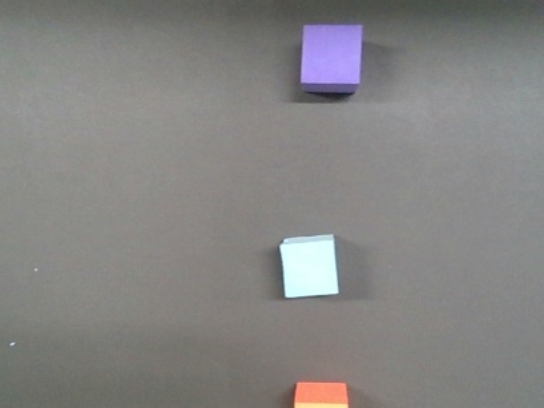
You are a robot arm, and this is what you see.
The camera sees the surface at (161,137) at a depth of 639mm.
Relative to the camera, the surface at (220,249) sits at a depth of 639mm.
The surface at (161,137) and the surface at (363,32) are 268mm apart.
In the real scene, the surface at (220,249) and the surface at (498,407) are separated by 392mm, point to point.
